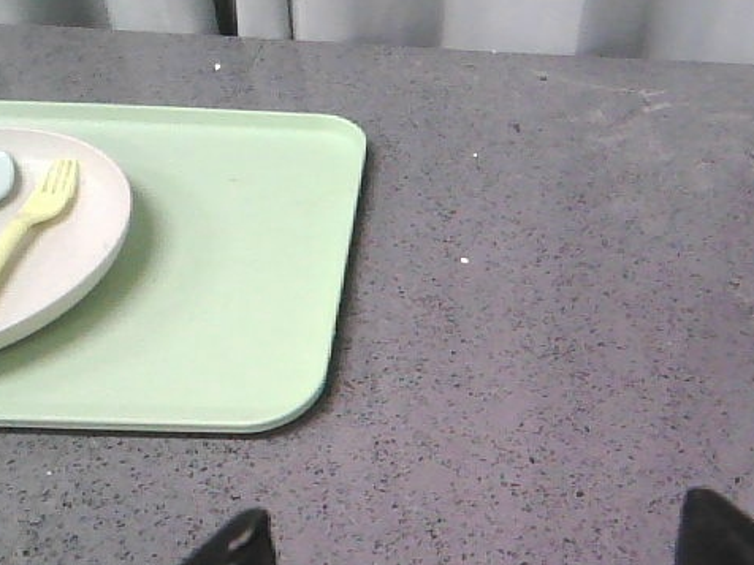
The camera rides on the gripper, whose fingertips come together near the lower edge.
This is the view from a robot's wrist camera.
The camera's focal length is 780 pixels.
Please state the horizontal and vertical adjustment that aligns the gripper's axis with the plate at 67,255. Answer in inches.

left: 9.1in, down: 1.5in

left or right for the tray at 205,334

left

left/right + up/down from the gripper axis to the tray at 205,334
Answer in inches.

left: 5.6in, down: 2.6in

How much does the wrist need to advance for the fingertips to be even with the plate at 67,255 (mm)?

332mm

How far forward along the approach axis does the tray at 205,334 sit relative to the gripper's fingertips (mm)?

283mm

